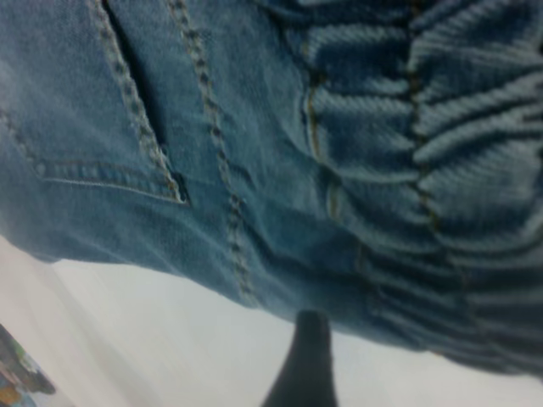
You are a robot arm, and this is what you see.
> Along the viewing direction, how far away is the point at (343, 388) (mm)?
89 millimeters
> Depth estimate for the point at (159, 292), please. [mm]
330 millimeters
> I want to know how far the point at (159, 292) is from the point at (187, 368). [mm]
85 millimeters
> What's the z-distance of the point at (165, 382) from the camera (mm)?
442 millimeters
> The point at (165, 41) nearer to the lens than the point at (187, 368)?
Yes
